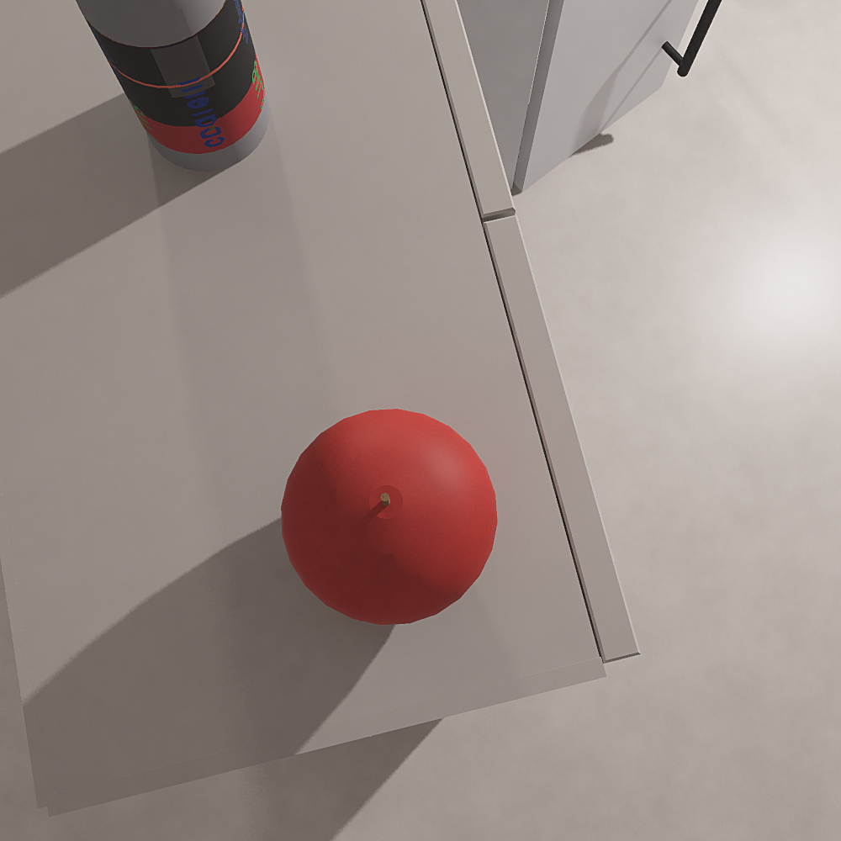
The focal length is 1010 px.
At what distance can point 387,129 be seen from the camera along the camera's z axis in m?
0.410

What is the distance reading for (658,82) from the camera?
106.8 cm

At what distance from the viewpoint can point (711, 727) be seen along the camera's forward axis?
3.098 feet

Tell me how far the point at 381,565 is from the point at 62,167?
220 millimetres

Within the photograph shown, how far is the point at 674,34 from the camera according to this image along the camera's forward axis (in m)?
0.976

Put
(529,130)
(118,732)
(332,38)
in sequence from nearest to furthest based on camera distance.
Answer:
(118,732), (332,38), (529,130)

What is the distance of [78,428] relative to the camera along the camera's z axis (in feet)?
1.255

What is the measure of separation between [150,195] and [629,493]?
0.687 metres

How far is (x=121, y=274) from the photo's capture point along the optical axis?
0.396 meters

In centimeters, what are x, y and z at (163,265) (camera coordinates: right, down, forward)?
(-10.1, -6.1, 39.7)

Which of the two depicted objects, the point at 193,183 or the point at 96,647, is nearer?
the point at 96,647

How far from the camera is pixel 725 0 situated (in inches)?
43.80

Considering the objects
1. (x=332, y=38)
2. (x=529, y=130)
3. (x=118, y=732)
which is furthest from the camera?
(x=529, y=130)

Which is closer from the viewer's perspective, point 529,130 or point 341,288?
point 341,288

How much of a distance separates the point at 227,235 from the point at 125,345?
5.9 centimetres

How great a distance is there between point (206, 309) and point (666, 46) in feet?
2.421

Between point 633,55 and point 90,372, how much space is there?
725mm

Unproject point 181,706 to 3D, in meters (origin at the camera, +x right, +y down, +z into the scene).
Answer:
(-0.085, 0.102, 0.360)

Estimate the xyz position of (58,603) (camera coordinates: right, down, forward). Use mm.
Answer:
(-132, 67, 368)

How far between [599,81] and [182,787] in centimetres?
76.1

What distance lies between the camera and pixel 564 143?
1.023m

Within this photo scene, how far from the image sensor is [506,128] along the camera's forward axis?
0.941 m
